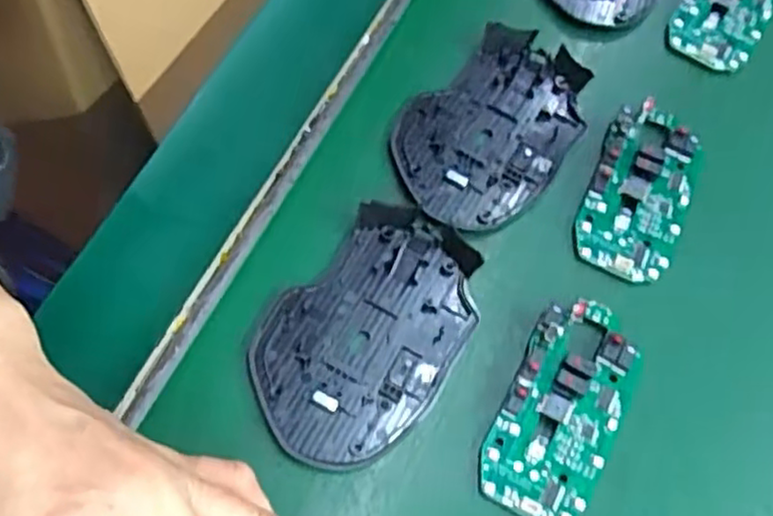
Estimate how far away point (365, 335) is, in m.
0.289
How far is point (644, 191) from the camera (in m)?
0.321
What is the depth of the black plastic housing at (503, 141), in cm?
33.1
